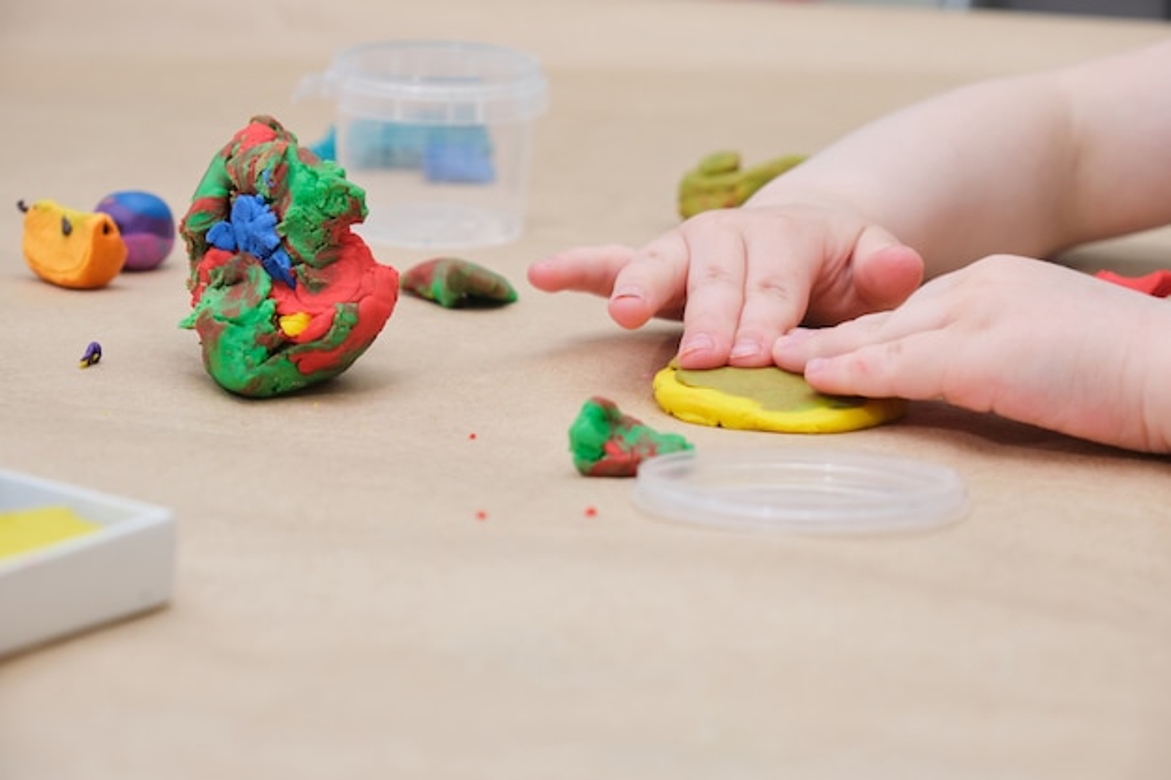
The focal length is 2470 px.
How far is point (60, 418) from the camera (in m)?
0.69
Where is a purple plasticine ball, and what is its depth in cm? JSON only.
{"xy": [141, 227], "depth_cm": 85.9}
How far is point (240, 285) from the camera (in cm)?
71.3
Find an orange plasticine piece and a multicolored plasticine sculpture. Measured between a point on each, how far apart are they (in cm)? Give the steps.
Orange plasticine piece: pixel (72, 245), depth ≈ 82.6 cm
Multicolored plasticine sculpture: pixel (281, 266), depth ≈ 71.2 cm
Offset across the image ≈ 8.5 cm
Depth offset = 82.6 - 71.2 = 11.4 cm
Straight-line distance = sqrt(offset across the image^2 + depth offset^2) = sqrt(8.5^2 + 11.4^2) = 14.2 cm
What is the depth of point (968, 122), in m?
0.89
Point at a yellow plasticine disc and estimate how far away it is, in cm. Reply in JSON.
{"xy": [766, 401], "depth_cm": 70.8}
